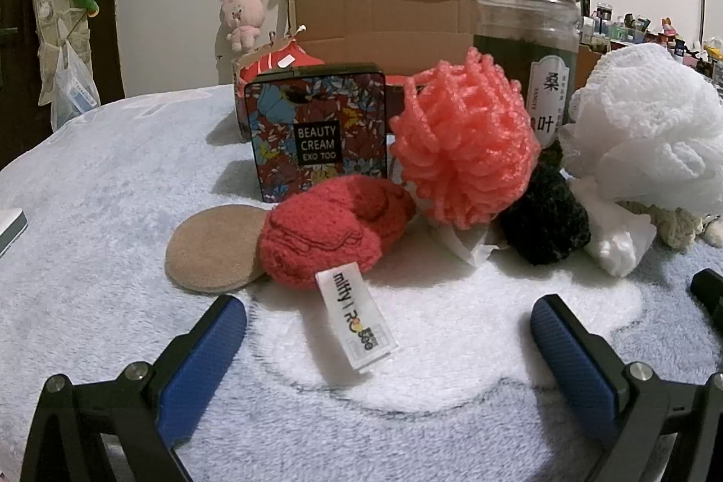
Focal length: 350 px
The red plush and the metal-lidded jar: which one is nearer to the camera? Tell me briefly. Looks like the red plush.
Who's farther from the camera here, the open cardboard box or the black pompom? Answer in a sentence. The open cardboard box is further away.
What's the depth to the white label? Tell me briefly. Looks like 3.5 inches.
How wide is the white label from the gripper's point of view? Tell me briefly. 0.5 inches or so.
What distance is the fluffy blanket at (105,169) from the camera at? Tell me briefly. Close to 8.5 inches.
